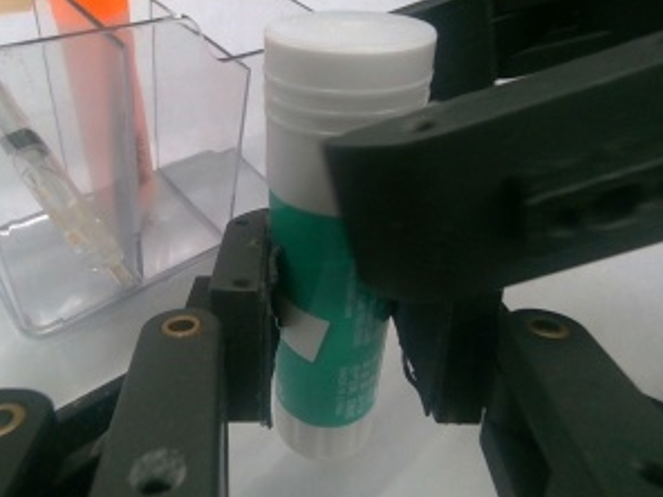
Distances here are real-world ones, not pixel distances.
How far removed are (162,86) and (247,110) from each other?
0.036 metres

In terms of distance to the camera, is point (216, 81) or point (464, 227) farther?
point (216, 81)

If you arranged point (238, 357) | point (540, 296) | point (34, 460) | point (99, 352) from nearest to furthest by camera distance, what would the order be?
1. point (34, 460)
2. point (238, 357)
3. point (99, 352)
4. point (540, 296)

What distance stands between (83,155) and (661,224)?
4.88 inches

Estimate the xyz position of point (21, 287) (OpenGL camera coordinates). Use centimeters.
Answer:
(-9.3, -1.2, -13.7)

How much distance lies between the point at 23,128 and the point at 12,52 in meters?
0.018

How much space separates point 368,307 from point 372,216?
0.079 ft

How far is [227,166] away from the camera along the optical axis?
17.0cm

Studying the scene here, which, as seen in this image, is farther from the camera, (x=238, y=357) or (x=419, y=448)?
(x=419, y=448)

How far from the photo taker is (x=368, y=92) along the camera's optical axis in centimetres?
6.9

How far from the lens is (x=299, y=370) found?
0.321 feet

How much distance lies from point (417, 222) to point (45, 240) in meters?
0.113

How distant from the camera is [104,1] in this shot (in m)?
0.139

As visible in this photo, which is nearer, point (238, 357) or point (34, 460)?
point (34, 460)

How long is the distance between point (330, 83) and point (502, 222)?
0.031 m

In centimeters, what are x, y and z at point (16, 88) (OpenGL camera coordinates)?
(-6.9, 3.5, -9.9)

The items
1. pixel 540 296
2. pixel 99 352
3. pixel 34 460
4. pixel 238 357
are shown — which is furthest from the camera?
pixel 540 296

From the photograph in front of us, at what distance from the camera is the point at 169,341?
65 millimetres

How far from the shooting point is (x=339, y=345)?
0.093m

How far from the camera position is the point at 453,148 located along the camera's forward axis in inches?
2.56

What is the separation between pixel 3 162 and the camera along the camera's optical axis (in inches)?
4.23

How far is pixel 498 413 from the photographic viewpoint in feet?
0.252

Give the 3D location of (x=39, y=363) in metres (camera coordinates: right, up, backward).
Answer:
(-0.097, -0.038, -0.152)
